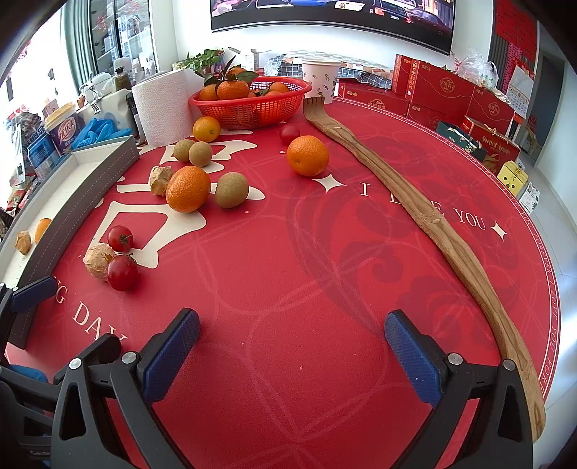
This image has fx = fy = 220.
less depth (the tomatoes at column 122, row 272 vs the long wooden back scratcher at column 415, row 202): The tomatoes
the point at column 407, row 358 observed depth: 7.9 cm
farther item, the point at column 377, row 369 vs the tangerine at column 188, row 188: The tangerine at column 188, row 188
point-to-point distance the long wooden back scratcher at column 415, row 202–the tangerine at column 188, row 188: 17.5 cm
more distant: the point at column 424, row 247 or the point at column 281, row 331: The point at column 424, row 247
